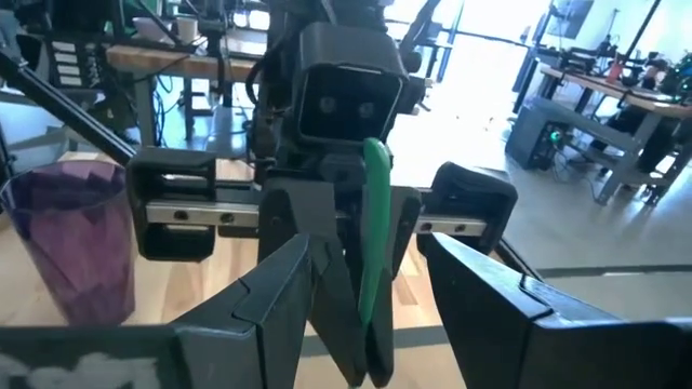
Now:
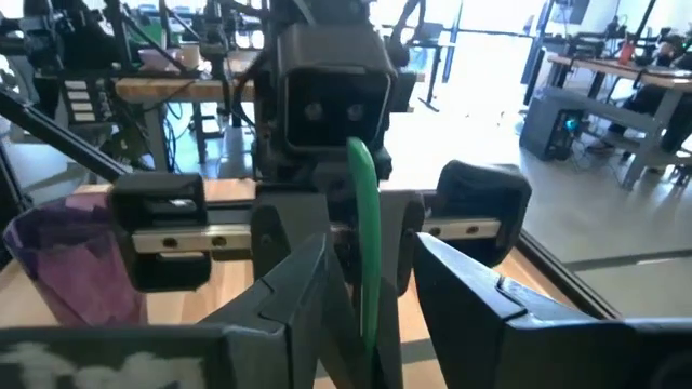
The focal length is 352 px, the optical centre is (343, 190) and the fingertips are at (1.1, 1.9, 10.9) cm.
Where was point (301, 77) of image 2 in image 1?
[319, 72]
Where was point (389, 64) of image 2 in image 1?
[403, 69]
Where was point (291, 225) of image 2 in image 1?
[299, 209]
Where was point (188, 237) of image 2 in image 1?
[199, 211]
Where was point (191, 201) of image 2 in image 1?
[204, 178]
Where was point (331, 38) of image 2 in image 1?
[352, 40]
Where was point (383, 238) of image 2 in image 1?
[389, 230]
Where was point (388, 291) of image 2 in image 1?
[386, 278]
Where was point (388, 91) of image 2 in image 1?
[399, 94]
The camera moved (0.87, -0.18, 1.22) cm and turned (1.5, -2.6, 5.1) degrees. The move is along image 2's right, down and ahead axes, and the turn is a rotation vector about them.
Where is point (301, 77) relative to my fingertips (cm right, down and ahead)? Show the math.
Match in image 1: (319, 72)
Lens distortion: small
Without the rotation = (319, 72) rotated by (-1.5, 2.6, -5.1) degrees = (325, 84)
Shift in x = 325 - 301 = 24 px
Pixels from centre = 325 - 343 = -18 px
Depth = (focal length * move right - pixels from centre * move ahead) / shift = (352 * 0.87 - (-18) * 1.22) / 24 = (306.24 - (-21.96)) / 24 = 328.2 / 24 = 13.7 cm
Right of the camera = (x - centre x) * depth / focal length = (301 - 343) * 13.7 / 352 = -1.6 cm
Down from the camera = (y - centre y) * depth / focal length = (77 - 190) * 13.7 / 352 = -4.4 cm
Offset = (right, down, depth) - fingertips = (-1.6, -4.4, 13.7) - (1.1, 1.9, 10.9) = (-2.7, -6.3, 2.8) cm
Would the fingertips close on that exact spot? no
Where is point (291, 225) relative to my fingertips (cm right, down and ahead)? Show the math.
Match in image 1: (299, 209)
Lens distortion: small
Without the rotation = (299, 209) rotated by (-1.5, 2.6, -5.1) degrees = (317, 221)
Shift in x = 317 - 291 = 26 px
Pixels from centre = 317 - 343 = -26 px
Depth = (focal length * move right - pixels from centre * move ahead) / shift = (352 * 0.87 - (-26) * 1.22) / 26 = (306.24 - (-31.72)) / 26 = 337.96 / 26 = 13.0 cm
Right of the camera = (x - centre x) * depth / focal length = (291 - 343) * 13.0 / 352 = -1.9 cm
Down from the camera = (y - centre y) * depth / focal length = (225 - 190) * 13.0 / 352 = 1.3 cm
Offset = (right, down, depth) - fingertips = (-1.9, 1.3, 13.0) - (1.1, 1.9, 10.9) = (-3.0, -0.6, 2.1) cm
Would the fingertips close on that exact spot? no
